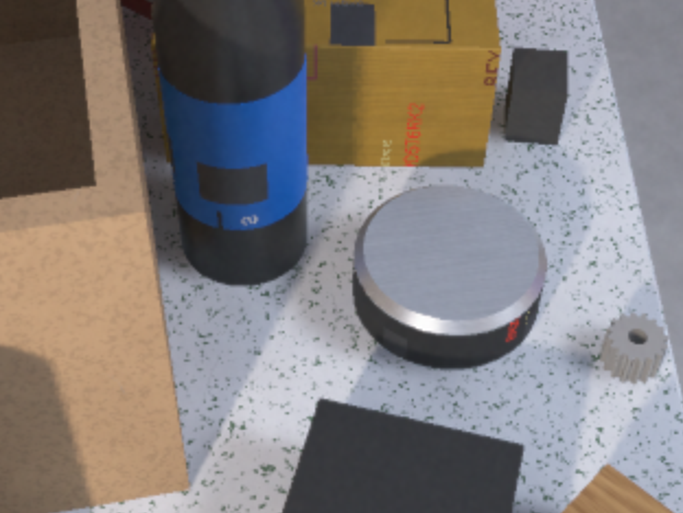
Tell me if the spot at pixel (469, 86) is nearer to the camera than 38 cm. no
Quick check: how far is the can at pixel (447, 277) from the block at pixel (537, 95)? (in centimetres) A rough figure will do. approx. 13 cm
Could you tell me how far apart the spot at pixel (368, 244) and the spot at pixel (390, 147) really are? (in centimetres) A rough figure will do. approx. 8 cm
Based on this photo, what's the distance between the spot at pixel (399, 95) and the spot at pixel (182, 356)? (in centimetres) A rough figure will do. approx. 16 cm
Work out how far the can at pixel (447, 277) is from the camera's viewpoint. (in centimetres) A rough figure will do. approx. 53 cm
